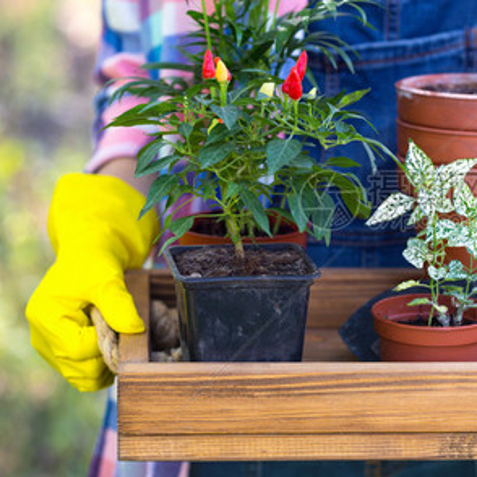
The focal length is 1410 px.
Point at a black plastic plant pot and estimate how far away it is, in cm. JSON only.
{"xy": [242, 312], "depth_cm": 100.7}
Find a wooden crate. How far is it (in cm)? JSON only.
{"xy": [391, 396], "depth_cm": 98.7}
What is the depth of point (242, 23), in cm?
109.8
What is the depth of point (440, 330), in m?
1.020
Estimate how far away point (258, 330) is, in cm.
101.2
